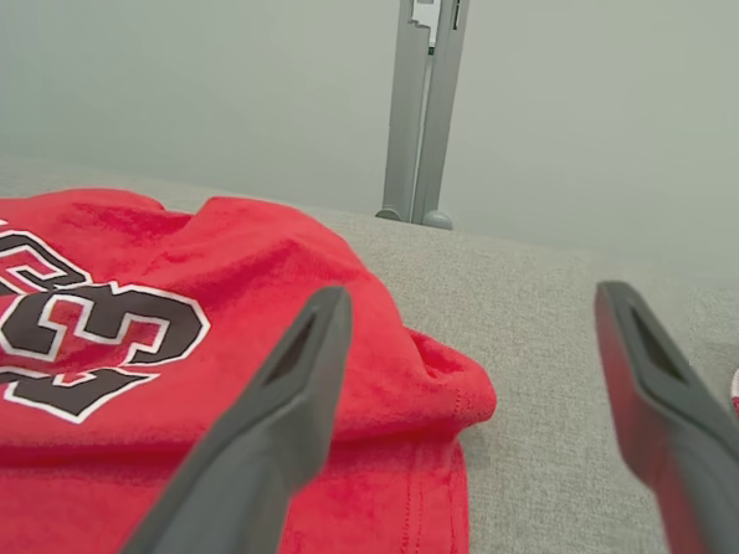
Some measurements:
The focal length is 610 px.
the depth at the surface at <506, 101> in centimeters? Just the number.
63.8
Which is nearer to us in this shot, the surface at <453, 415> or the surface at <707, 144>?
surface at <453, 415>
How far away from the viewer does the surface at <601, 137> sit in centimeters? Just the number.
62.6
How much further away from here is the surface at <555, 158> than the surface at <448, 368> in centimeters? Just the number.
38.0
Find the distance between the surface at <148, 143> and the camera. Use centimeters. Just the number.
76.2
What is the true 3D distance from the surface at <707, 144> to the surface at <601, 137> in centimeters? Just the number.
10.9
